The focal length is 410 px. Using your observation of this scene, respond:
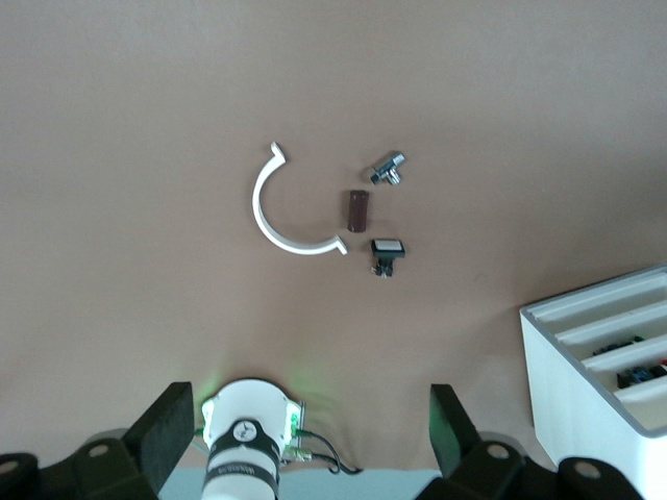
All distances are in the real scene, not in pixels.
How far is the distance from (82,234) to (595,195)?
32.44 inches

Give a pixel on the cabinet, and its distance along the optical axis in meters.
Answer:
(594, 375), 0.612 meters

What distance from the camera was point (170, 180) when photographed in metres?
0.596

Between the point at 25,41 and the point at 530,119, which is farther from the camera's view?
the point at 530,119

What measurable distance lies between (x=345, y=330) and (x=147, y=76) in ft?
1.656

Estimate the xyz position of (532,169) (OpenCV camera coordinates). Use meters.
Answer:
(0.308, -0.134, 0.633)

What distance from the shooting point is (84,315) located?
2.237 ft

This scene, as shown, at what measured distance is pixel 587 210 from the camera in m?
0.672

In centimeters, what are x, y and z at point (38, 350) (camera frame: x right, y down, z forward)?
(-52.6, 16.9, 70.5)

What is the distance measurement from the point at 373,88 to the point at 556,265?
0.447 m

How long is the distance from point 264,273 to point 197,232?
4.90 inches

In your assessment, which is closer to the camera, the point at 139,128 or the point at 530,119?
the point at 139,128

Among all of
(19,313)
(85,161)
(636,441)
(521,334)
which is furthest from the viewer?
(521,334)

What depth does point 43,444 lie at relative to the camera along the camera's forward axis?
0.801 metres

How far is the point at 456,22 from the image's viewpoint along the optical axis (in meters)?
0.536

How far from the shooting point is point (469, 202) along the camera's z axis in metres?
0.649

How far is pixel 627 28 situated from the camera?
21.92 inches

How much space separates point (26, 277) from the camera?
64.4cm
